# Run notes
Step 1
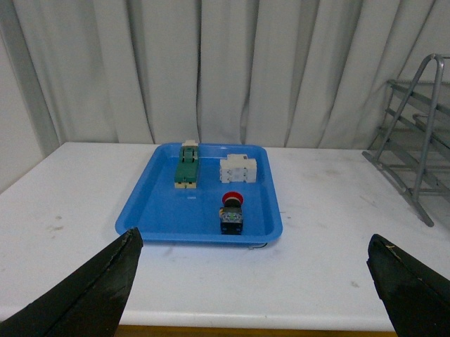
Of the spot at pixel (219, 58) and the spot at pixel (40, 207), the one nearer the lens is the spot at pixel (40, 207).
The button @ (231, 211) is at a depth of 46.0 cm.
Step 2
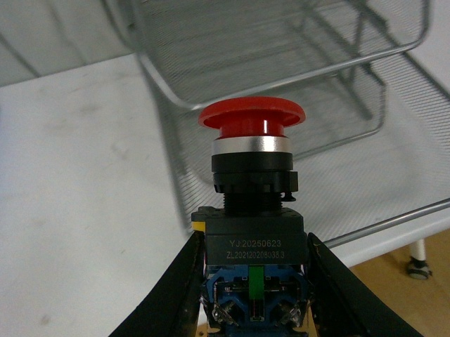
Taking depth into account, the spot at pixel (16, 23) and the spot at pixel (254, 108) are 50.0 cm apart.
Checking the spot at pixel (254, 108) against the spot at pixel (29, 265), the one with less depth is the spot at pixel (254, 108).
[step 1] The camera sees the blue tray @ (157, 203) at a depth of 52.6 cm.
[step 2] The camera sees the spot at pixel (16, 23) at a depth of 41.2 cm.
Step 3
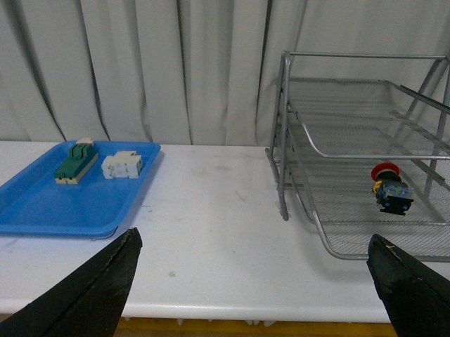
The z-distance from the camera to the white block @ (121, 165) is 59.2 cm.
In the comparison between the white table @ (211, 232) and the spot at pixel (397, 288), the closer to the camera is the spot at pixel (397, 288).
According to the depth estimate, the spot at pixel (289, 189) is 57.9 cm from the camera.
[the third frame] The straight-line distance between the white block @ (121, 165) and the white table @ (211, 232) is 26.1 cm.
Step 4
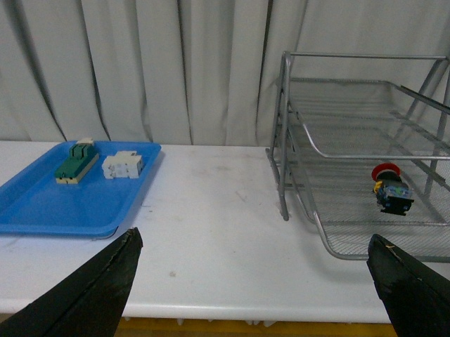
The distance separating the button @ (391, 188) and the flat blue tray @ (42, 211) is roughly 57.4 cm.
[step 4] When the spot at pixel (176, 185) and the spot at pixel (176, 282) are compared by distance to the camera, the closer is the spot at pixel (176, 282).
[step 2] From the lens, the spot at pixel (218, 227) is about 8.4 cm away.
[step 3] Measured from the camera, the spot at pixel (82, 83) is 65.0 cm away.
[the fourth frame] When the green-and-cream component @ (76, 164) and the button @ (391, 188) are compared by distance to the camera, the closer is the button.
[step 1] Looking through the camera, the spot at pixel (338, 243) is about 45.2 cm away.
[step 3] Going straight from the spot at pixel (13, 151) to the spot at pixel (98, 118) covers 24.0 cm.
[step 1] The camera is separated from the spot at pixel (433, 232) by 47.8 cm.
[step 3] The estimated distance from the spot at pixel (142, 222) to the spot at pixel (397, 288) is 45.1 cm.
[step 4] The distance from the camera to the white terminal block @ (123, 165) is 59.3 cm.
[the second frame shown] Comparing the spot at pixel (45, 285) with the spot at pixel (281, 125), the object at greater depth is the spot at pixel (45, 285).
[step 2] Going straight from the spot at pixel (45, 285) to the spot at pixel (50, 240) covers 5.2 cm.
